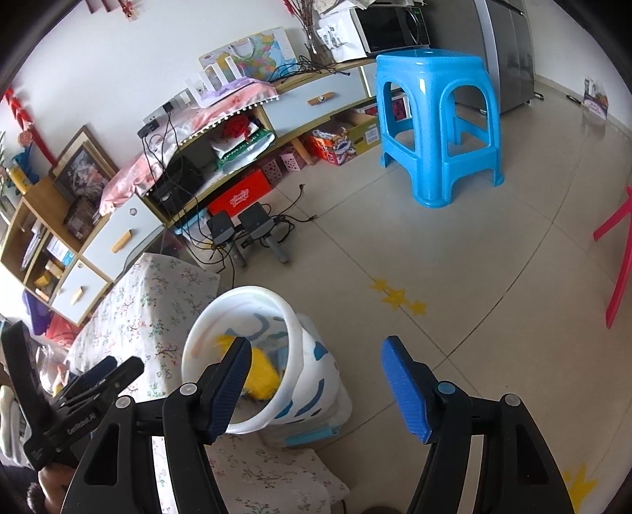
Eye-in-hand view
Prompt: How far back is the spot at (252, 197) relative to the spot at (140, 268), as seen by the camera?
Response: Compared with the spot at (140, 268), the spot at (252, 197) is farther from the lens by 54.0 cm.

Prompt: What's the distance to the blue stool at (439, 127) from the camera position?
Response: The z-distance from the camera to the blue stool at (439, 127) is 49.4 cm.

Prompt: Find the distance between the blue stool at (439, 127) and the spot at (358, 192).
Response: In the real scene, the blue stool at (439, 127) and the spot at (358, 192) are separated by 38.7 cm, point to point.

